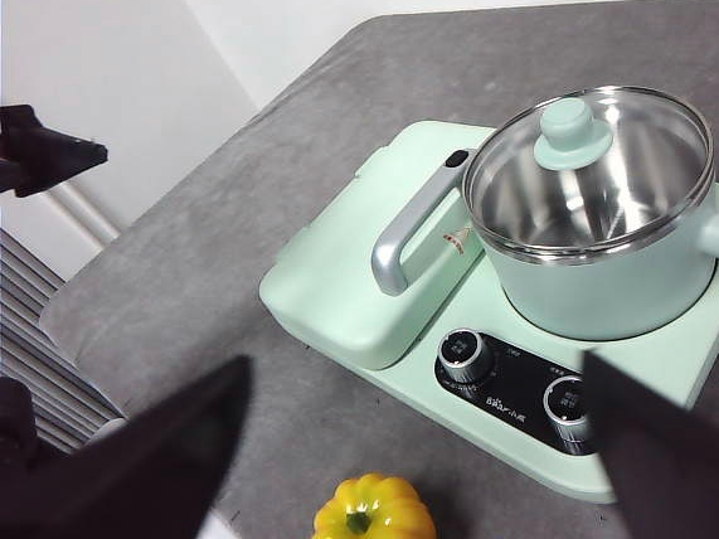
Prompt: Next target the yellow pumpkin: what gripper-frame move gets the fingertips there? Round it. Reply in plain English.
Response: Reaching the yellow pumpkin means the fingers travel 1 inch to the left, 9 inches down and 7 inches forward.

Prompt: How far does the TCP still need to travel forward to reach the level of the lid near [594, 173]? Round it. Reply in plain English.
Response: In the gripper's forward direction, the gap from the tips to the lid near [594, 173] measures 10 inches.

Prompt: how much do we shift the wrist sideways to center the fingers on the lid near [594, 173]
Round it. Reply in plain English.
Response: For the fingers to line up with the lid near [594, 173], the hand should shift 5 inches to the right.

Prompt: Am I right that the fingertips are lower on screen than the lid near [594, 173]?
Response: Yes.

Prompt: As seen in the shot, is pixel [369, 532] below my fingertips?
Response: Yes.

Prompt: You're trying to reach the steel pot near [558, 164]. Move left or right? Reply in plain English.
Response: The steel pot is positioned to the gripper's right.

